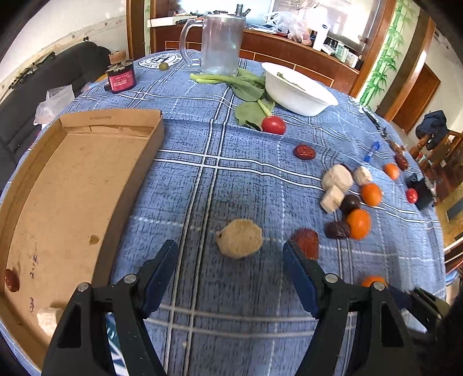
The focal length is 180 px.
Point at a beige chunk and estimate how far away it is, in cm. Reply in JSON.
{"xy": [240, 239], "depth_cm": 12.8}
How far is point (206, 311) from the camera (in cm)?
11.3
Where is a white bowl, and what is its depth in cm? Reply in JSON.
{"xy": [311, 101], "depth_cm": 23.0}
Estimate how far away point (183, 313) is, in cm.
11.0
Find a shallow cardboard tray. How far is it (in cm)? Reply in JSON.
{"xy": [102, 145], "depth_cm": 18.1}
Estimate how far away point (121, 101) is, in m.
0.24
